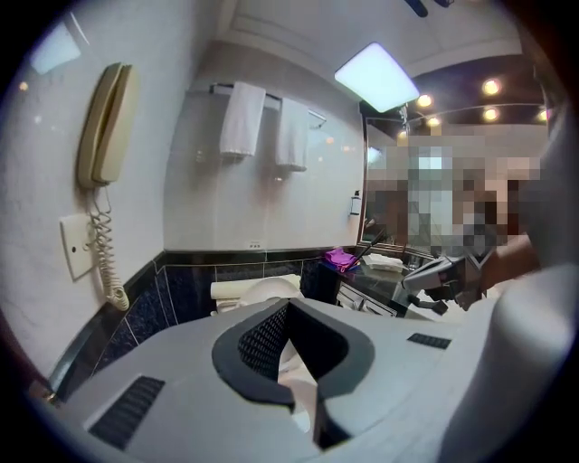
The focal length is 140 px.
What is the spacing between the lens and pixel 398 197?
2.880 feet

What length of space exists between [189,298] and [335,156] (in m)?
1.120

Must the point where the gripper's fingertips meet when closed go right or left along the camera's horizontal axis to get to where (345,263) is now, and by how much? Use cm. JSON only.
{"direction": "right", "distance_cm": 32.1}

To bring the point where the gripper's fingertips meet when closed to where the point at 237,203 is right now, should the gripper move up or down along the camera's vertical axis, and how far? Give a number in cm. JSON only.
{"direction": "up", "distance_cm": 16.9}

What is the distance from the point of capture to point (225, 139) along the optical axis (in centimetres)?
42.9

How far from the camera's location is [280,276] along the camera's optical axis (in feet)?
2.246

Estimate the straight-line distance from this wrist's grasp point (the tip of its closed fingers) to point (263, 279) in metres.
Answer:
0.403

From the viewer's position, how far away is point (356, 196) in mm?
827

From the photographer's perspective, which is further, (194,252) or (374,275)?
(374,275)

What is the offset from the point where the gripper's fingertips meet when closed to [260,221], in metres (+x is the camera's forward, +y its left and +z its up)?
(0.518, 0.134, 0.093)

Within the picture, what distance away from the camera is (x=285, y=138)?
53.4 centimetres

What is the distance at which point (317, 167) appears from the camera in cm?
72.2

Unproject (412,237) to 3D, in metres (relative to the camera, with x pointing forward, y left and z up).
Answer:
(0.788, -0.916, -0.057)

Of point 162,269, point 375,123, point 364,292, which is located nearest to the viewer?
point 162,269

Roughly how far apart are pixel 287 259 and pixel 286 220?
0.704 ft

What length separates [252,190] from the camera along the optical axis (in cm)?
59.0

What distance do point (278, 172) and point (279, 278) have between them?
482 mm

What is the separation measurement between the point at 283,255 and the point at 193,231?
44.2 centimetres

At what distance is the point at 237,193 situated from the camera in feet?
1.850

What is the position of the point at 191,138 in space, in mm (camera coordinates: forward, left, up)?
(438, 398, 378)

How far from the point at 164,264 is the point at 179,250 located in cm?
9.3

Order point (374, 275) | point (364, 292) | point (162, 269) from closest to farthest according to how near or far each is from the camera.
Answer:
point (162, 269) → point (364, 292) → point (374, 275)

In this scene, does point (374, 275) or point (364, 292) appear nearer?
point (364, 292)

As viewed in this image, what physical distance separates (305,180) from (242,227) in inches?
15.97

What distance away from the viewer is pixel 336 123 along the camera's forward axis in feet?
2.442

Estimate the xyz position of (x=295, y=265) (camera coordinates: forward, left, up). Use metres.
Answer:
(0.754, -0.046, -0.203)

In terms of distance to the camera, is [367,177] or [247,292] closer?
[247,292]
